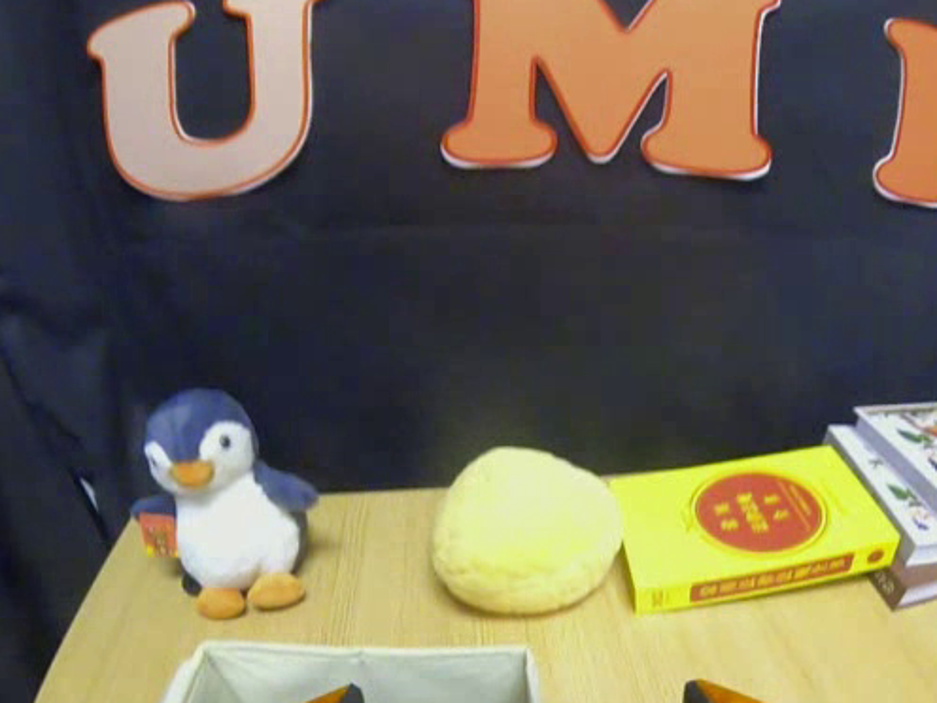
further back: the box at x=446, y=692 or the penguin at x=237, y=503: The penguin
width (the yellow plush at x=531, y=509): 15.4 centimetres
the yellow plush at x=531, y=509 depth: 49.2 centimetres
